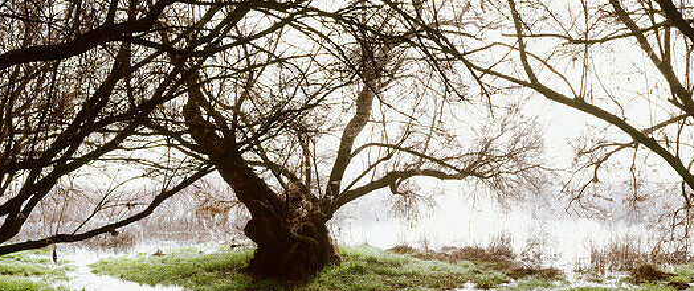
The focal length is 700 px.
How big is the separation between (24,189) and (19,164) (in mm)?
772

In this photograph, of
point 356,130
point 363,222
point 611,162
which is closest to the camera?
point 611,162

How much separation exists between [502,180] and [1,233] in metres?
11.3

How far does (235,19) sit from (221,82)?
1112 millimetres

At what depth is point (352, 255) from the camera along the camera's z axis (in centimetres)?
1706

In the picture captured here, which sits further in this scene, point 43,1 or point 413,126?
point 413,126

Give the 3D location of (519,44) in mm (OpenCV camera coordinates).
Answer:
(1868, -1083, 7442)

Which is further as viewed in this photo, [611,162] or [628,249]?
[628,249]

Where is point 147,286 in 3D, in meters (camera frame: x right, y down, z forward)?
(-3.94, 2.86, 14.41)

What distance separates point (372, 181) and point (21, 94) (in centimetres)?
1101

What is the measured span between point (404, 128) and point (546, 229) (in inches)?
387

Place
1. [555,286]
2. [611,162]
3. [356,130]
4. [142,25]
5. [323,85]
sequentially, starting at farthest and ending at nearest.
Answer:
[356,130]
[555,286]
[611,162]
[323,85]
[142,25]

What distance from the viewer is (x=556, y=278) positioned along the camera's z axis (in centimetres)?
1456

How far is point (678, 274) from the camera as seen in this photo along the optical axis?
46.8 ft

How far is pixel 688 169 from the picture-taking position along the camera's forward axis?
9.61 meters

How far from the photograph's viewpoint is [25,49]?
12.9ft

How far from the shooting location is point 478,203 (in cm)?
1966

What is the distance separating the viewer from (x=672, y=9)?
5371 mm

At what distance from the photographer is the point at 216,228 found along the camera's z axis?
26.5 m

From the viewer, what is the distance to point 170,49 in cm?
391

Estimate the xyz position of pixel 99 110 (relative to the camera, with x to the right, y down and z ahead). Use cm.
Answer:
(-171, -23, 520)

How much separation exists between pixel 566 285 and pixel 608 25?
273 inches

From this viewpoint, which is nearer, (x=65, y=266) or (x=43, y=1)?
(x=43, y=1)
